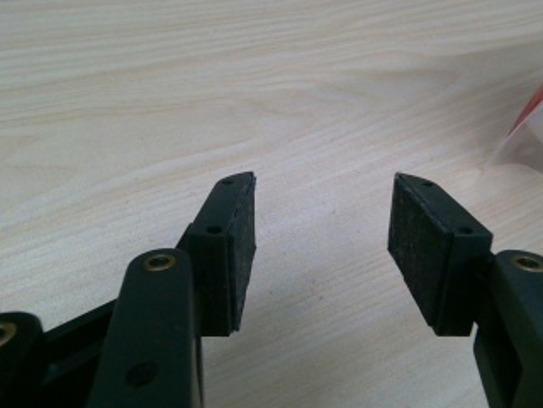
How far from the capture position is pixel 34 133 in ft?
0.524

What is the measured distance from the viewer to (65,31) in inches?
7.59

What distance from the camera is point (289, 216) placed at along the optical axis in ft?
0.486

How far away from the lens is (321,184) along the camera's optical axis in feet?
0.517

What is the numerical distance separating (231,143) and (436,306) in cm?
11.2

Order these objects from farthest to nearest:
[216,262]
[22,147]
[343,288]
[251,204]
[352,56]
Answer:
[352,56], [22,147], [343,288], [251,204], [216,262]

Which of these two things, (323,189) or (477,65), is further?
(477,65)

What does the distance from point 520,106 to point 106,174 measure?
0.699 ft

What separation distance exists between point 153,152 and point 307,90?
81mm

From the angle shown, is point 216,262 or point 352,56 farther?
point 352,56

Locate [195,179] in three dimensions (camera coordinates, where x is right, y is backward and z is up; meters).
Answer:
(-0.030, -0.154, 0.010)

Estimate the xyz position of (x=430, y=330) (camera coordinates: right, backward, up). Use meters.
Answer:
(0.057, -0.128, -0.046)

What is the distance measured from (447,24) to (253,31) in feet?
0.413

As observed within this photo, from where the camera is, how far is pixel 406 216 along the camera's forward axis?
9.7 centimetres

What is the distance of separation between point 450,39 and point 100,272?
0.750 feet

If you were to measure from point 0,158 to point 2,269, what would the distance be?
0.048m

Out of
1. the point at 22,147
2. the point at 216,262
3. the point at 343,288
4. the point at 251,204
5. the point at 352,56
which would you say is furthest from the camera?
the point at 352,56

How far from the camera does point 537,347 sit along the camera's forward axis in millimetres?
52

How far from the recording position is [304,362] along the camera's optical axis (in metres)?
0.121

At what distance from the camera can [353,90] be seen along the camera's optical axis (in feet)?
0.618

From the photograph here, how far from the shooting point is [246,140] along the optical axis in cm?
16.6

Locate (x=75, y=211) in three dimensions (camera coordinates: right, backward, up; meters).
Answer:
(-0.073, -0.143, -0.003)

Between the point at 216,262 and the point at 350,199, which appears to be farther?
the point at 350,199
